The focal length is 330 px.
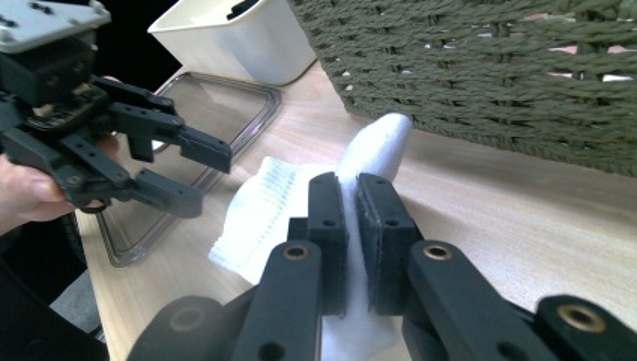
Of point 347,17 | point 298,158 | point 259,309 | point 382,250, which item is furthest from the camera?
point 298,158

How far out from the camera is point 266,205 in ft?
0.660

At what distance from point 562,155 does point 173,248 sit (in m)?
0.248

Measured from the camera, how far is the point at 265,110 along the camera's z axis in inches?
11.53

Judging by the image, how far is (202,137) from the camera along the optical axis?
22.6 centimetres

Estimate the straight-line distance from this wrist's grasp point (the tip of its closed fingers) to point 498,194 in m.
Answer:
0.083

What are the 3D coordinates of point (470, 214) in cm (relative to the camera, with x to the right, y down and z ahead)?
(7.1, 1.6, 15.1)

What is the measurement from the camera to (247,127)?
288mm

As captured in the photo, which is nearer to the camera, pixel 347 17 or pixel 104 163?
pixel 347 17

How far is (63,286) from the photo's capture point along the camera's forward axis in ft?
4.448

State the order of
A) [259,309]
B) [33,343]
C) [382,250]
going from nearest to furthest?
[259,309], [382,250], [33,343]

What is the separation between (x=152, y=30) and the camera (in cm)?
43.6

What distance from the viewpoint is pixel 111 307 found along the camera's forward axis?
239 millimetres

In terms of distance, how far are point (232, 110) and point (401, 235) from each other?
0.975 ft

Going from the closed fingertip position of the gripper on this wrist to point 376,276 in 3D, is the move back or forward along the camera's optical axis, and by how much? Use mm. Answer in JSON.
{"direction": "back", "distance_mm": 35}

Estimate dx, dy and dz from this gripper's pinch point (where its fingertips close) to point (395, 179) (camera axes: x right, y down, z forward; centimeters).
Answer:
(3.5, -0.6, 7.1)

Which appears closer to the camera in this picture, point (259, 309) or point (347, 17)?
point (259, 309)

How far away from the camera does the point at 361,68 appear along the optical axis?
0.622ft

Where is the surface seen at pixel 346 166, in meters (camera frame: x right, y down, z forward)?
(0.012, -0.005, 0.134)

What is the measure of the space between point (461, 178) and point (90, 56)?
0.792ft

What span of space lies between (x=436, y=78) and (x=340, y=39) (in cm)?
6.0

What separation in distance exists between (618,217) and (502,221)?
3.8 centimetres

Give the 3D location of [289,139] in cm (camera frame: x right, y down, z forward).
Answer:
(-2.3, -3.2, 26.0)

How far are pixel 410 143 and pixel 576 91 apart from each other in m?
0.088

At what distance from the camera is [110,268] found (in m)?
0.272

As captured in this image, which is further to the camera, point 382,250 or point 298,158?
point 298,158

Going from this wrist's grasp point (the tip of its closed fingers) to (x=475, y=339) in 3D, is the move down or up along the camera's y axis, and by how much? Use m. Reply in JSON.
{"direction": "down", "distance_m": 0.017}
